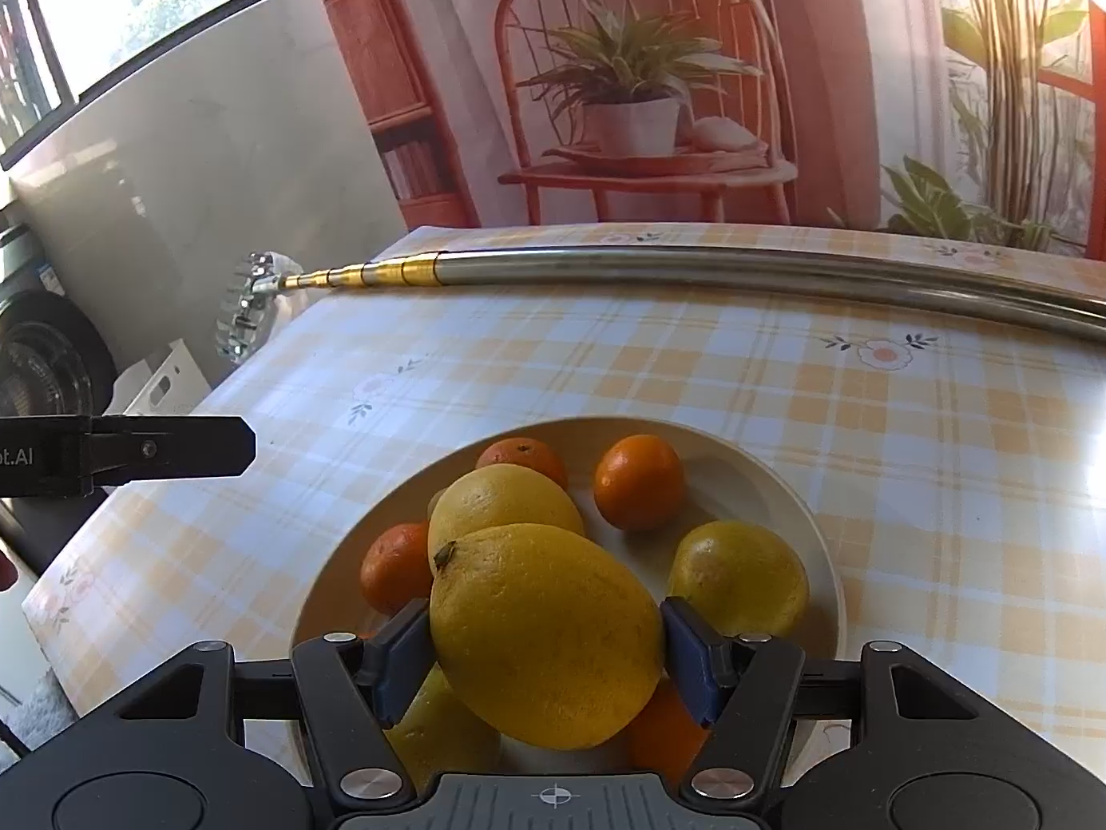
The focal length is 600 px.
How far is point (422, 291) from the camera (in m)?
0.496
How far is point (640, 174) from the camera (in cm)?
76.8
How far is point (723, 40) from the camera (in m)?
0.566
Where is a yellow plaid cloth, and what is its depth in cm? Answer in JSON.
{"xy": [1008, 492], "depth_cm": 19.9}
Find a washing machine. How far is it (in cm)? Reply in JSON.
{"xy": [58, 374], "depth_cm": 108.9}
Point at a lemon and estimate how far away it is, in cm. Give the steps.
Pixel: (546, 633)
Edges: (433, 636), (662, 636)
Apparent span = 662 − 433 = 229 px
True span ≈ 4.7 cm
Distance = focal length × true span ÷ apparent span = 600 × 4.7 ÷ 229 = 12.3 cm
